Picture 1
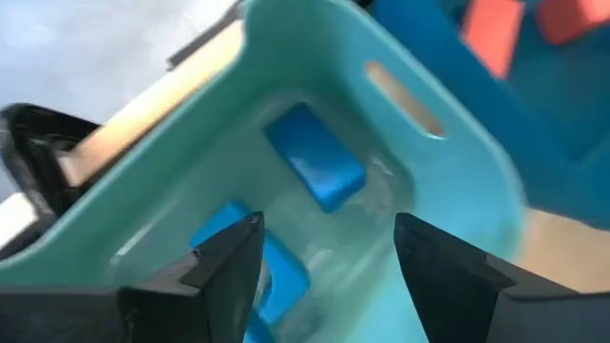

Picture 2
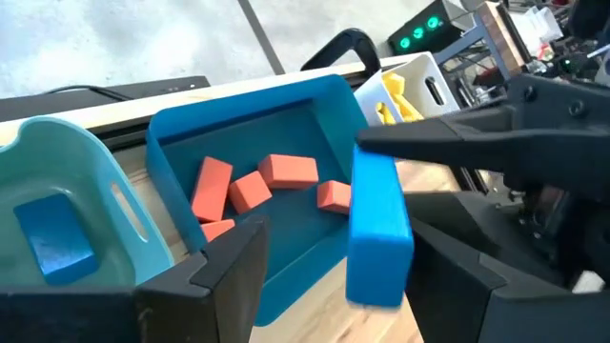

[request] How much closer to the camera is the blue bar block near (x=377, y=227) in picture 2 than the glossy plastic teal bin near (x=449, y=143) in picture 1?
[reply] 55 mm
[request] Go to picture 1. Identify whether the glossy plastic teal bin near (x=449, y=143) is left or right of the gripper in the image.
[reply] right
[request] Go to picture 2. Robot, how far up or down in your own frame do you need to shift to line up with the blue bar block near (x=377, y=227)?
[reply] up by 14 mm
